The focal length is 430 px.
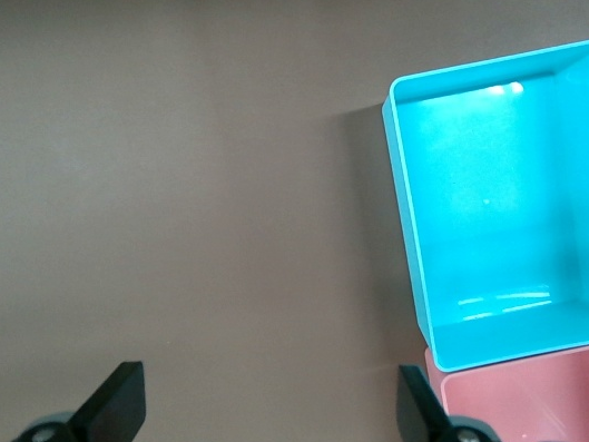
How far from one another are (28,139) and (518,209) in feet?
2.08

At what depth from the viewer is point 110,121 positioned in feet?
1.78

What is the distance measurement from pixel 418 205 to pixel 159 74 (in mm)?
365

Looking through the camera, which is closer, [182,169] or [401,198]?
[401,198]

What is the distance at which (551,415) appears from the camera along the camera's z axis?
1.888 ft

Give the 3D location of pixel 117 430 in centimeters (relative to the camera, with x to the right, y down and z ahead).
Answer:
(-5.3, 6.3, 13.0)

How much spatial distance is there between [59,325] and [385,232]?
17.63 inches

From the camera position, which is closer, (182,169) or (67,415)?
(182,169)

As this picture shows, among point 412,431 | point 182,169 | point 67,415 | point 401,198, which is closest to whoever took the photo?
point 412,431

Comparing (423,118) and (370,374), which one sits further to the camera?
(370,374)

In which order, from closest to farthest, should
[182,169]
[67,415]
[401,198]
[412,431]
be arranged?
1. [412,431]
2. [401,198]
3. [182,169]
4. [67,415]

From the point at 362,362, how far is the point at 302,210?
218mm

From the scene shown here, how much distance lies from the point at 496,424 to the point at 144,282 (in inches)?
20.10

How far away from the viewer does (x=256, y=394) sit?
58.2 cm

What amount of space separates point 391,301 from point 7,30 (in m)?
0.59

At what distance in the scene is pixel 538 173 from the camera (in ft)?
1.78

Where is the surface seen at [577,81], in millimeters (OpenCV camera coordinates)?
(332, -163, 493)

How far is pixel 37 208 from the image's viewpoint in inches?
21.96

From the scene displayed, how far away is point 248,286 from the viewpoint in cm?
56.5

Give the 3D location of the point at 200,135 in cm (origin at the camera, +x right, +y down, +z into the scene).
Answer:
(-11.8, -10.8, 54.4)

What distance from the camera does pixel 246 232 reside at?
556 mm

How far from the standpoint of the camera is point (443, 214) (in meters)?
0.55

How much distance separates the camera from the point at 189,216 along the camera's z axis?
21.86 inches
